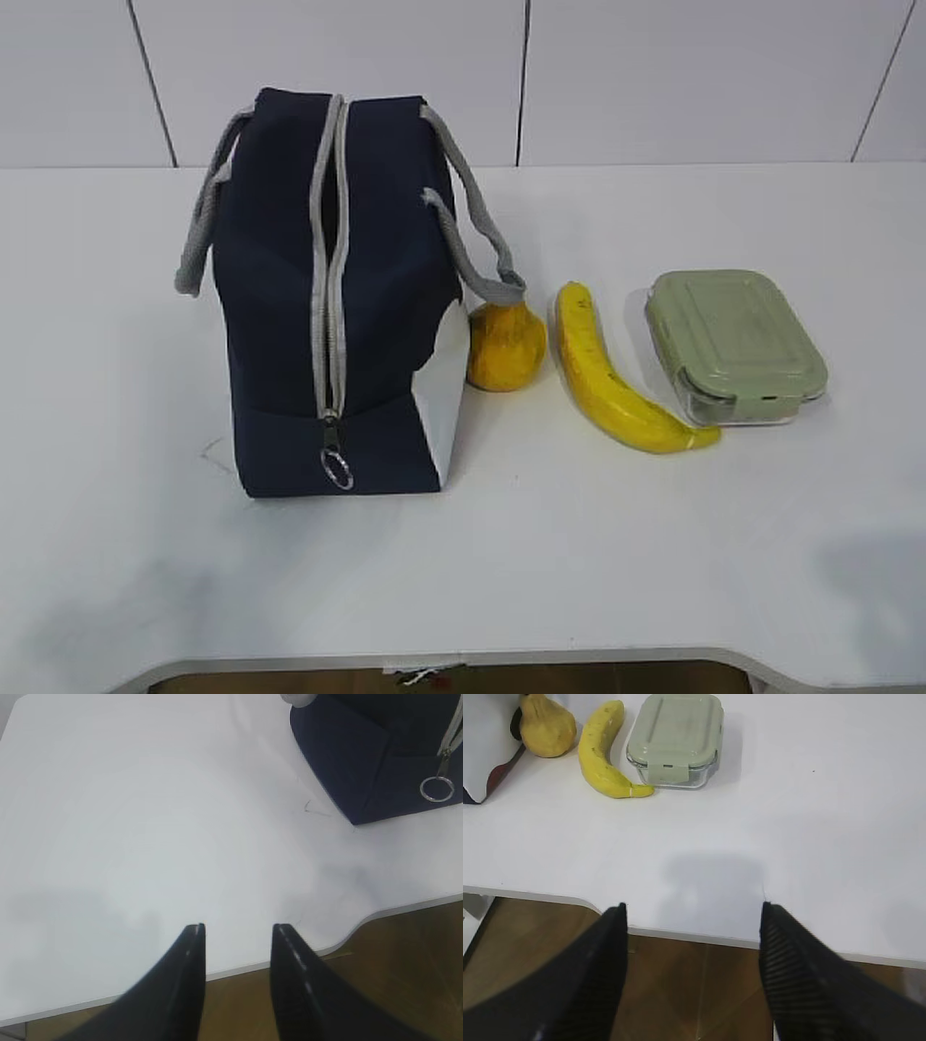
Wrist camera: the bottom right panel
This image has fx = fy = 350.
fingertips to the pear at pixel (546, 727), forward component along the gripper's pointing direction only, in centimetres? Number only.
37.6
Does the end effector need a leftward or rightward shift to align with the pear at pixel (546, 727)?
left
